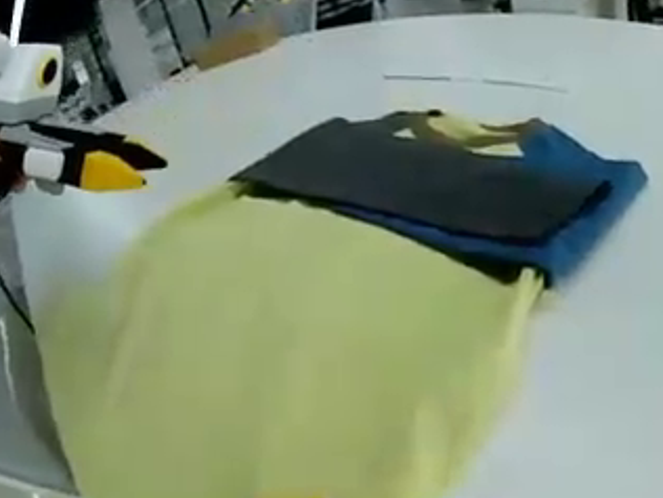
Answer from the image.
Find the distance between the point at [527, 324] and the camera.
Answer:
0.195m
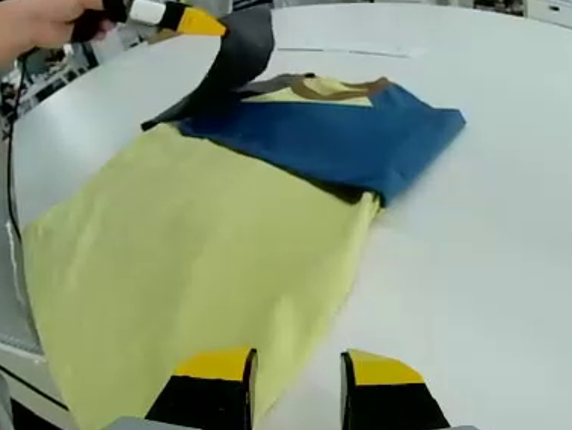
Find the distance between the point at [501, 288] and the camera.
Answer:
0.145m
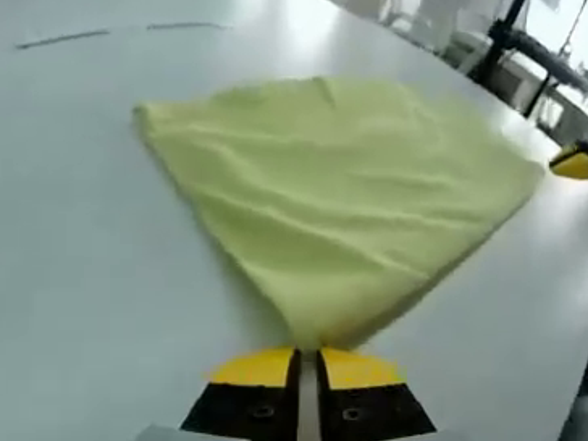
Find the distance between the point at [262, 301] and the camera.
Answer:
0.145m
